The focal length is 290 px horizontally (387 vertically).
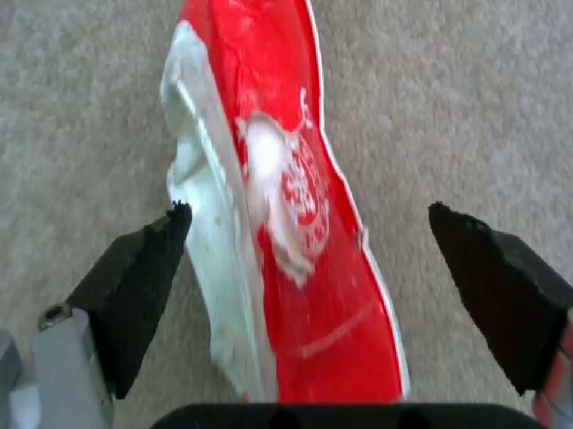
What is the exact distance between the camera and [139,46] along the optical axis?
0.15 metres

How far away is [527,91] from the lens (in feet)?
0.63

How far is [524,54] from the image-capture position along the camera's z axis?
194 millimetres

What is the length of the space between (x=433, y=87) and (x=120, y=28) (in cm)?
18.1

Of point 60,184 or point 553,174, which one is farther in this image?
point 553,174

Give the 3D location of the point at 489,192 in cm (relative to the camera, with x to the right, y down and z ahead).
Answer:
(12.7, -1.1, 18.0)

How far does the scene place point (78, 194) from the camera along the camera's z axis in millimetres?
139

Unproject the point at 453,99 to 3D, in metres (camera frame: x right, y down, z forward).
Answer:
(0.106, -0.055, 0.182)

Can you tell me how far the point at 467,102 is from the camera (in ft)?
0.60

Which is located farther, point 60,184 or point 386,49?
point 386,49

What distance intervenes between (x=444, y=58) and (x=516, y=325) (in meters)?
0.15

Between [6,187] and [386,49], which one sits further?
[386,49]

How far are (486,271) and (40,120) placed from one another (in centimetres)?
19.5

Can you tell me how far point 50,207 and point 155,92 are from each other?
6.4cm

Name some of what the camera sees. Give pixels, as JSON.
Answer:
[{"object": "crushed red-and-white packet", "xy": [287, 239]}]

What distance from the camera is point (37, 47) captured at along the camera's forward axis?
142 millimetres

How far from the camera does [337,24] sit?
173 millimetres

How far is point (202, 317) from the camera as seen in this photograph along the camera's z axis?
146 millimetres
